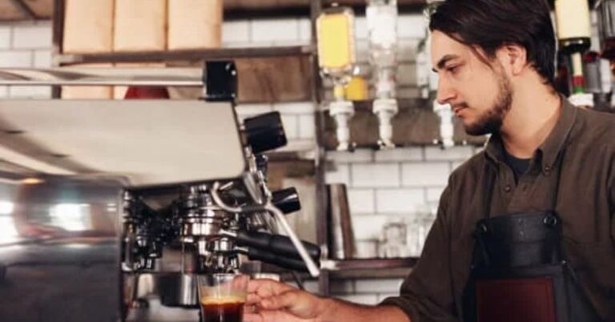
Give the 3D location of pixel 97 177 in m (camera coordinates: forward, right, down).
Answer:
(1.00, -0.28, 0.02)

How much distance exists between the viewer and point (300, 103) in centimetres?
311

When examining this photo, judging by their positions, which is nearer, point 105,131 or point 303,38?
point 105,131

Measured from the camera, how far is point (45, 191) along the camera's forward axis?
39.1 inches

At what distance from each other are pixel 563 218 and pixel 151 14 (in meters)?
1.66

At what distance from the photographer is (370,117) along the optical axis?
2.85 metres

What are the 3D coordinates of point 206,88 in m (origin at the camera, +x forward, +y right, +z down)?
(1.08, -0.15, -0.11)

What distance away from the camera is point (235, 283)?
3.86 ft

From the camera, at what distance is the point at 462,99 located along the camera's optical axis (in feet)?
5.48

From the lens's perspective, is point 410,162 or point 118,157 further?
point 410,162

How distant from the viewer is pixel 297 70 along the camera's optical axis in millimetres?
2811

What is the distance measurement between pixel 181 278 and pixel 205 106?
1.23 feet

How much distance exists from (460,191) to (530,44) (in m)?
0.38

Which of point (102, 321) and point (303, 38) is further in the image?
point (303, 38)

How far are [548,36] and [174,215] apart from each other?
102cm

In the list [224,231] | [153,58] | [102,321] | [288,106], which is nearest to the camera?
[102,321]

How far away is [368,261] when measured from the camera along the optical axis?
8.31ft

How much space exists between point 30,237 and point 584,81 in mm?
2100

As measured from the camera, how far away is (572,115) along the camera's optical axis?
1619mm

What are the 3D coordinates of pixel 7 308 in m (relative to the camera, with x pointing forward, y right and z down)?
(0.97, -0.39, 0.19)

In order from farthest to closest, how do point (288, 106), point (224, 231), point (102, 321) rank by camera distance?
1. point (288, 106)
2. point (224, 231)
3. point (102, 321)

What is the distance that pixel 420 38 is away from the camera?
3133 mm

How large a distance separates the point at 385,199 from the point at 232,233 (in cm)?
191
